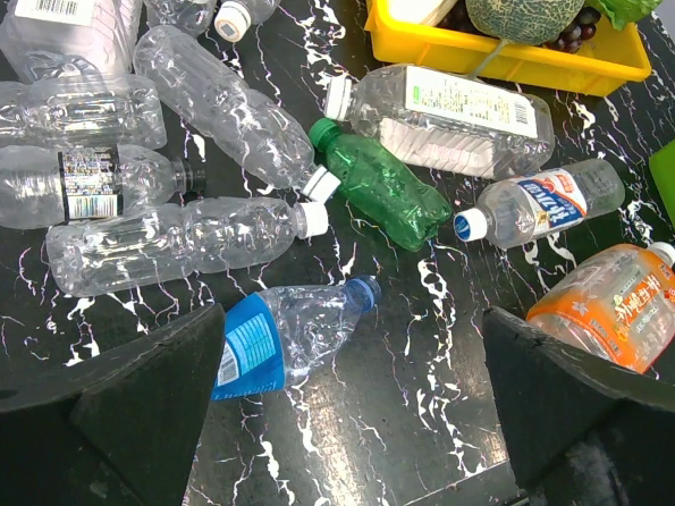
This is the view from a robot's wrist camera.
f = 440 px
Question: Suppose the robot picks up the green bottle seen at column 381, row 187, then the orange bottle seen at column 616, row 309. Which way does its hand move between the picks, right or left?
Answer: right

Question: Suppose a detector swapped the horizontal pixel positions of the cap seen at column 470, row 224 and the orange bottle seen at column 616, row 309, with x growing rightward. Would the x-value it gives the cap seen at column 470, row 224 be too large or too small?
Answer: too large

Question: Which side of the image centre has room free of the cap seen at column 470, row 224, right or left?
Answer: left

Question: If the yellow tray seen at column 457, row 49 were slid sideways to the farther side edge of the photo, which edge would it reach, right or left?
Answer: left

